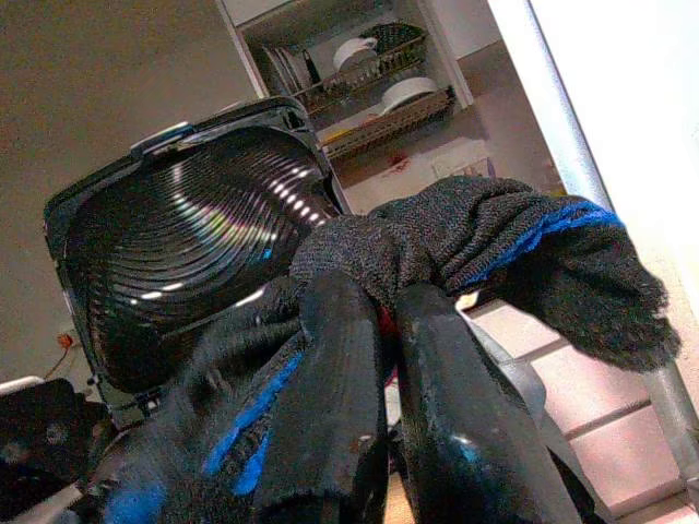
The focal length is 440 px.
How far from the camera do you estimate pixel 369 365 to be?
2.64 inches

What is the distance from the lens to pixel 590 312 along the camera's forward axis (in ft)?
0.35

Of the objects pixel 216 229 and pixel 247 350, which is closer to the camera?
pixel 247 350

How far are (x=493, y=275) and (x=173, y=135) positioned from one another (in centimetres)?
66.4

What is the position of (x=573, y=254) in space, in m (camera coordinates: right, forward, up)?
(0.054, 0.105, 0.000)

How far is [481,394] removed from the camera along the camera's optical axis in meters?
0.06

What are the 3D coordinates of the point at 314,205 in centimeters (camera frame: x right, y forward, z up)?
(-5.2, 65.2, 7.4)

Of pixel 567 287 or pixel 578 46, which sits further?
pixel 578 46

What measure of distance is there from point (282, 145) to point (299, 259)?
586mm

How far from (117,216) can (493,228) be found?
0.68 meters

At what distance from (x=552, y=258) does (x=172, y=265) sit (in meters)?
0.63

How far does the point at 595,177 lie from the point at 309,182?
0.45 meters

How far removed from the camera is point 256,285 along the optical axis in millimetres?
661

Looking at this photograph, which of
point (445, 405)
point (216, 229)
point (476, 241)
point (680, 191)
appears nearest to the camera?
point (445, 405)

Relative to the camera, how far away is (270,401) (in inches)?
3.38

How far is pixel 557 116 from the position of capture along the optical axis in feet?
0.84

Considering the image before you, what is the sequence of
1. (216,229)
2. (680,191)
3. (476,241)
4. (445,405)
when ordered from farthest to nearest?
(216,229) → (680,191) → (476,241) → (445,405)

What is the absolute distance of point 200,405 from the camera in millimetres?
111

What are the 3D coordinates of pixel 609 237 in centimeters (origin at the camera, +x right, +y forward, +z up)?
(6.1, 10.4, 0.4)

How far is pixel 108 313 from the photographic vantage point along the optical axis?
0.66 m

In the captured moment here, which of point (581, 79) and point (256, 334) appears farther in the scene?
point (581, 79)

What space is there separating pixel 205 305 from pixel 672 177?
58.9cm

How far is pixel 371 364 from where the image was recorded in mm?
67
